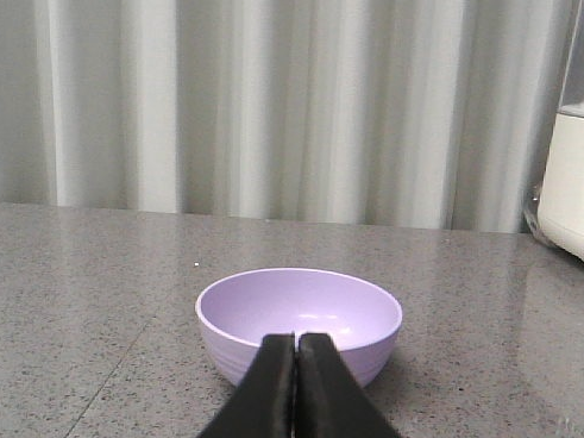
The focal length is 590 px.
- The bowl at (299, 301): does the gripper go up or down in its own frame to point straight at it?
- Down.
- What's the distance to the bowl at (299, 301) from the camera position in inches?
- Approx. 17.2 in.
